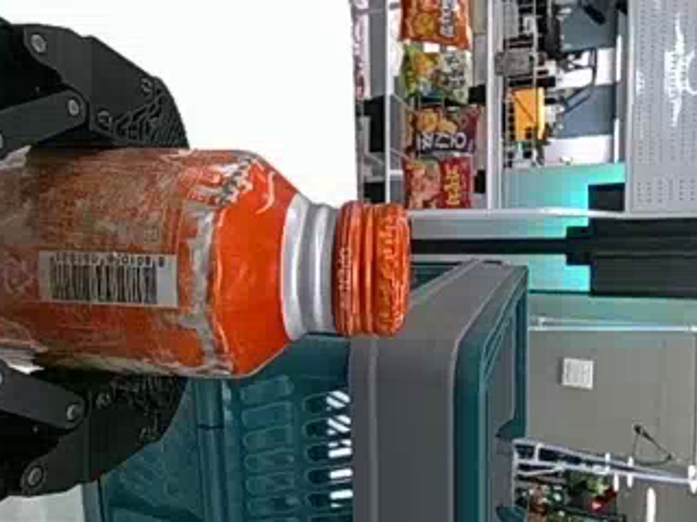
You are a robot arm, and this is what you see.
In camera coordinates, the spot at (647, 455) has a depth of 1939 mm.
The distance from the camera to the spot at (190, 488) is 262 mm.
Relative to the camera, the spot at (319, 46) is deeper than the spot at (371, 364) by 390 mm.
Looking through the camera, the spot at (591, 103) is about 6970 mm away.
In this image, the depth of the spot at (347, 475) is roughly 230 mm.
Along the camera's viewing axis, the spot at (423, 483) is 201 mm out.
A straight line from the spot at (190, 488) to the spot at (423, 483) would be 137 mm long.
